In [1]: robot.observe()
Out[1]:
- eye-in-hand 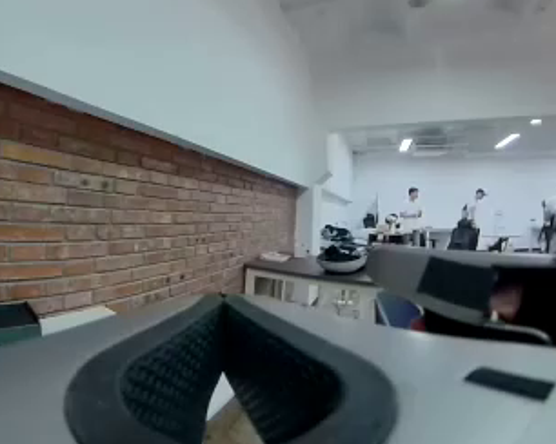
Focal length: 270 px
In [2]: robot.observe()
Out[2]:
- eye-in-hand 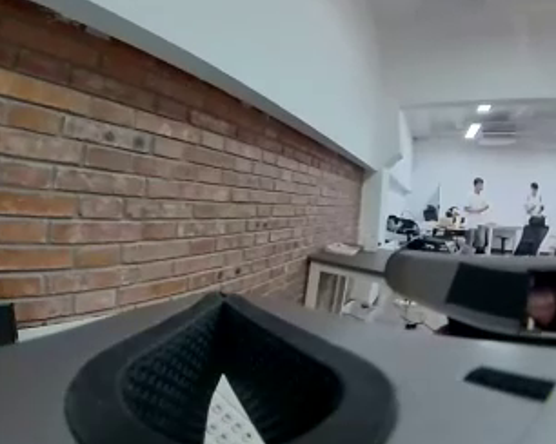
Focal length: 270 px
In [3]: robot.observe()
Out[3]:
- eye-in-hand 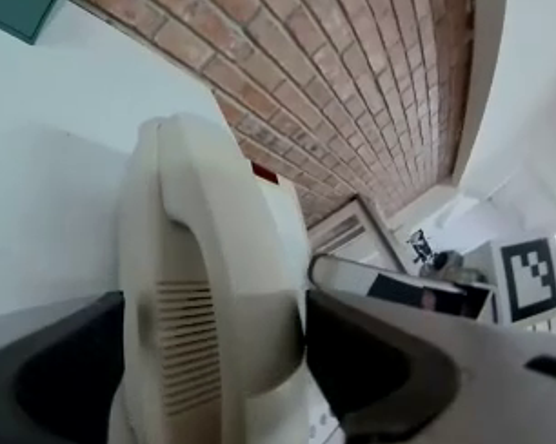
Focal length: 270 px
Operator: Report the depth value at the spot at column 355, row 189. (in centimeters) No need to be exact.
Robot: 148
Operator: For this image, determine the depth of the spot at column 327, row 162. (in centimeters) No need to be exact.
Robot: 105
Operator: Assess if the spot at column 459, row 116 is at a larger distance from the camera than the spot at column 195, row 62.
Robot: Yep
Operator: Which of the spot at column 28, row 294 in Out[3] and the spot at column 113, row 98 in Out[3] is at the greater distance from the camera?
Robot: spot at column 113, row 98 in Out[3]
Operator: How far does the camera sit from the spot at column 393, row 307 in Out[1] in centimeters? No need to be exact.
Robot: 128
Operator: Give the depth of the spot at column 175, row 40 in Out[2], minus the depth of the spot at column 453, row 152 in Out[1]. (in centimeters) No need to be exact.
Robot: -602
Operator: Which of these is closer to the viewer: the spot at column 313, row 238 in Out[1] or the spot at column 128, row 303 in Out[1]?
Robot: spot at column 128, row 303 in Out[1]
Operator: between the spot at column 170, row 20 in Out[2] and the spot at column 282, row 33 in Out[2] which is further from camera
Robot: spot at column 282, row 33 in Out[2]
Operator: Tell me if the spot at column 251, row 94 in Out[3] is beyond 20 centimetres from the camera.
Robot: Yep
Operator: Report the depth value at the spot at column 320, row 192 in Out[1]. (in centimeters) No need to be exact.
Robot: 347
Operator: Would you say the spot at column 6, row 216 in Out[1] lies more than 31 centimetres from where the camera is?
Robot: Yep
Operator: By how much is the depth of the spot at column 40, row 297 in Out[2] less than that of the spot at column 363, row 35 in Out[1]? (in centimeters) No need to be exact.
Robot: 246
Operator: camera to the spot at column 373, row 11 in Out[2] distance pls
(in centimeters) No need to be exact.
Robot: 254
